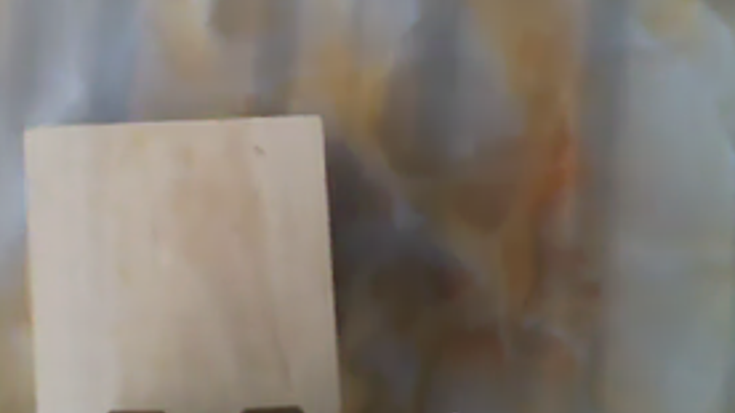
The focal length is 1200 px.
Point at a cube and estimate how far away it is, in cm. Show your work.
Position in the image: (177, 273)
Edges: (30, 284), (331, 265)
Span in the image = √((331 - 30)² + (284 - 265)²) = 302 px
Actual span ≈ 5.1 cm
Distance = focal length × actual span / span in the image = 1200 × 5.1 / 302 = 20.3 cm
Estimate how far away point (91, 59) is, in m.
0.29
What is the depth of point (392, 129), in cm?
29.2
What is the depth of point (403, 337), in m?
0.29
